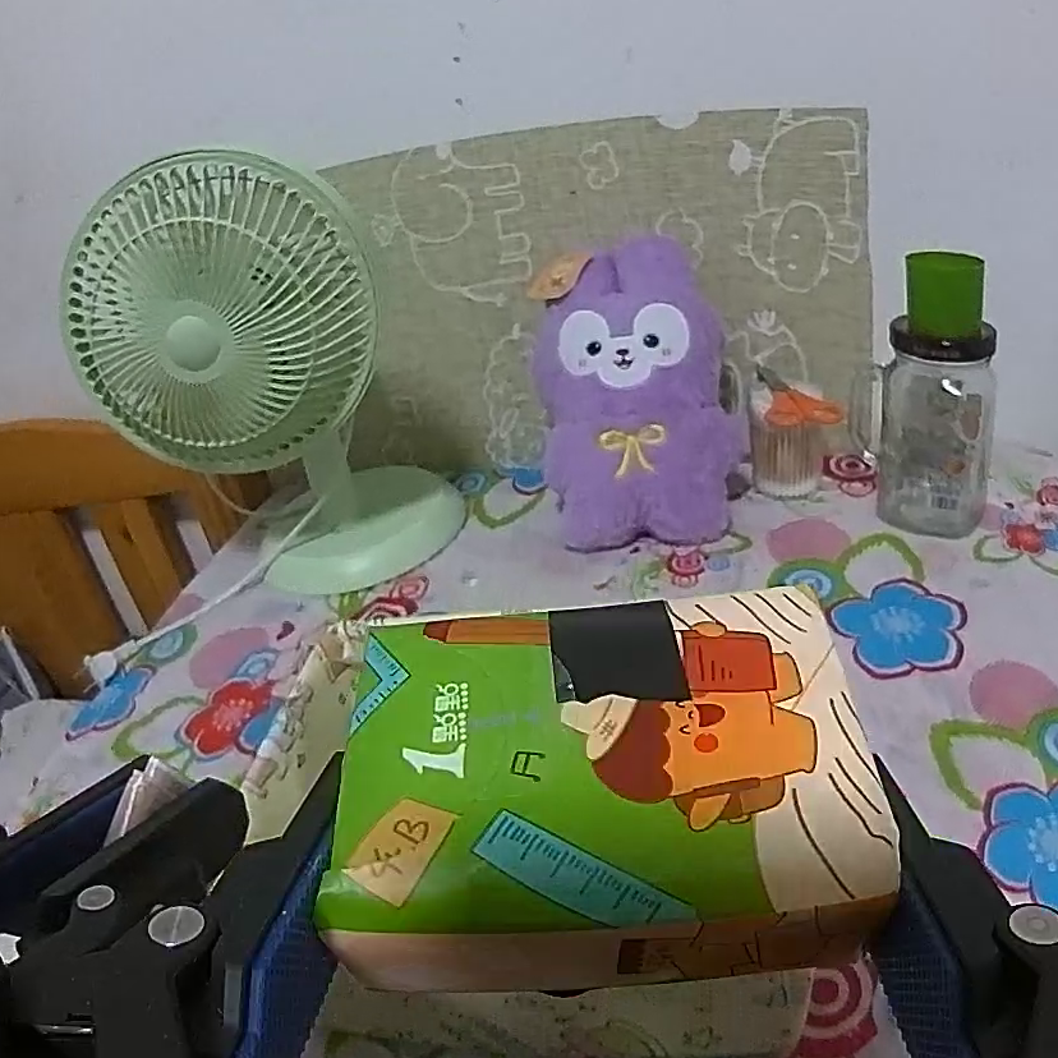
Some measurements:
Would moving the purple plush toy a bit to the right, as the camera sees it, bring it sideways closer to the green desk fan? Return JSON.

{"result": "no"}

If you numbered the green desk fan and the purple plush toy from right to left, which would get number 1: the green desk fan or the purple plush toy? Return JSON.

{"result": "the purple plush toy"}

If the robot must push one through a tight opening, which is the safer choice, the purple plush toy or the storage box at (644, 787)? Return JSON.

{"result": "the storage box"}

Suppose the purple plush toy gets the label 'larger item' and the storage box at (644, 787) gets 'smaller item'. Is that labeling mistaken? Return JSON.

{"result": "no"}

